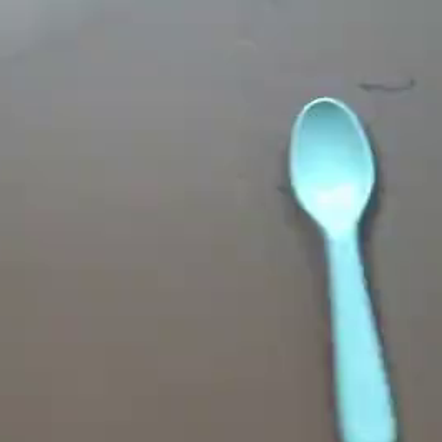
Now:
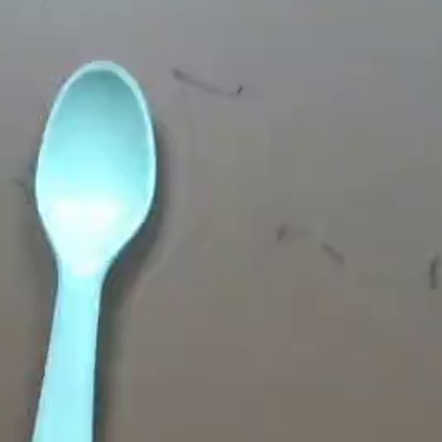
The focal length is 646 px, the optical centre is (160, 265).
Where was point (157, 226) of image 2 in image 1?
[378, 190]
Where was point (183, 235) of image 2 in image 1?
[398, 190]
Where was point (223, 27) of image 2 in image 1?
[387, 44]
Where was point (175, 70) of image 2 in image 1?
[361, 83]
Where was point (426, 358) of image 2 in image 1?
out of view
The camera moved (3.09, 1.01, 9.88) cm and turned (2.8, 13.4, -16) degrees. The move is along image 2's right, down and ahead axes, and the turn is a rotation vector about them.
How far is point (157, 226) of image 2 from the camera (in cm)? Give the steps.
In image 1: (378, 190)
Lens distortion: small
Without the rotation = (378, 190) rotated by (-2.8, -13.4, 16) degrees = (228, 264)
Disparity in x = 228 - 157 = 71 px
Pixels from centre = 228 - 160 = 68 px
Depth = (focal length · move right - pixels from centre · move ahead) / disparity = (646 · 3.09 - 68 · 9.88) / 71 = (1996.14 - 671.84) / 71 = 1324.3 / 71 = 18.7 cm
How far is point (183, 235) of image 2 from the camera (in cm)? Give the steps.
In image 1: (398, 190)
Lens distortion: small
Without the rotation = (398, 190) rotated by (-2.8, -13.4, 16) degrees = (245, 269)
Disparity in x = 245 - 183 = 62 px
Pixels from centre = 245 - 160 = 85 px
Depth = (focal length · move right - pixels from centre · move ahead) / disparity = (646 · 3.09 - 85 · 9.88) / 62 = (1996.14 - 839.8) / 62 = 1156.34 / 62 = 18.7 cm
